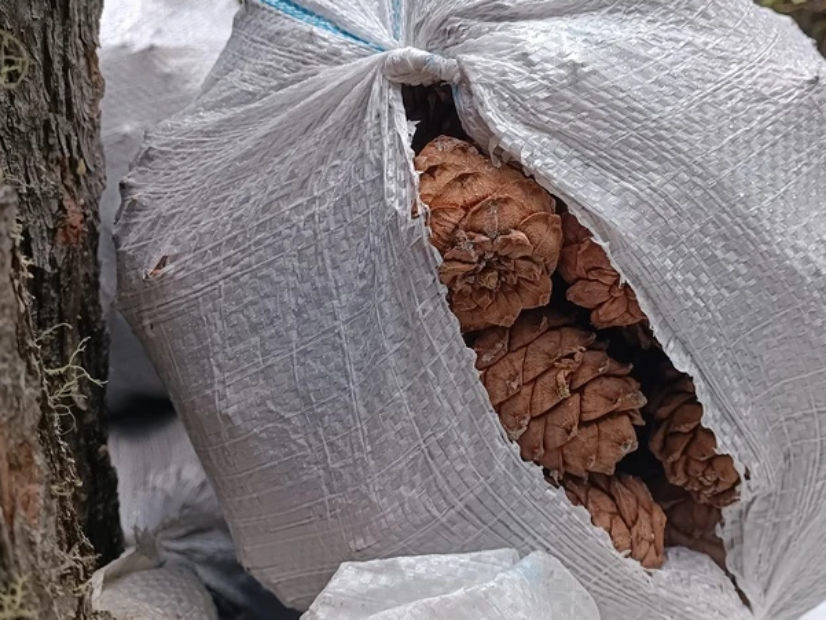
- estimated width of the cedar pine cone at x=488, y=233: 5.3 cm
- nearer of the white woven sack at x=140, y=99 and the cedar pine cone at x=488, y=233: the cedar pine cone
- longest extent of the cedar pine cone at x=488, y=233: 8.1 cm
